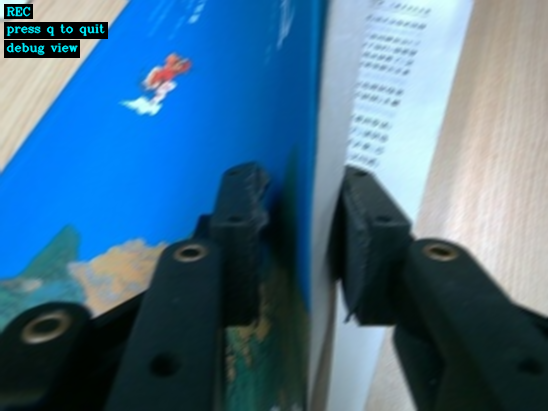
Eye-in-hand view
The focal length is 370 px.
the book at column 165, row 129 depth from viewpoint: 19.0 cm
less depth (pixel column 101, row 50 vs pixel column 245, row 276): pixel column 245, row 276
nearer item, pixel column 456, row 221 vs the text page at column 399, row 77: pixel column 456, row 221
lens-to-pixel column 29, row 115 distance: 20.3 cm
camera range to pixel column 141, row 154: 18.6 cm
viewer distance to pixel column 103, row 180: 18.2 cm
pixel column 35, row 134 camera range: 19.7 cm
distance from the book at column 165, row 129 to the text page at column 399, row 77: 12.7 cm
